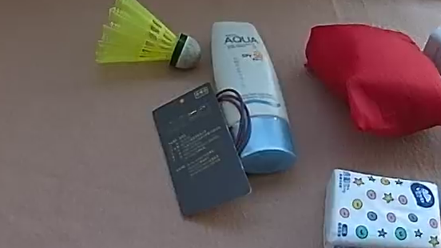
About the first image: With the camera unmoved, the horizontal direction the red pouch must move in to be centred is left.
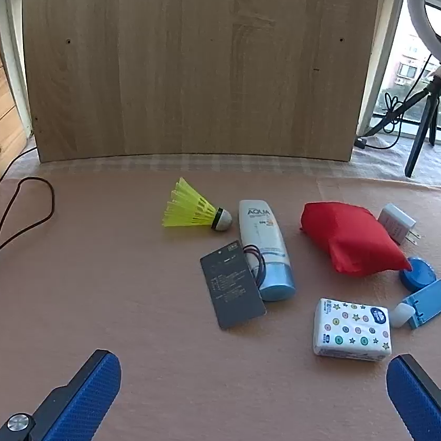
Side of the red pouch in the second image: right.
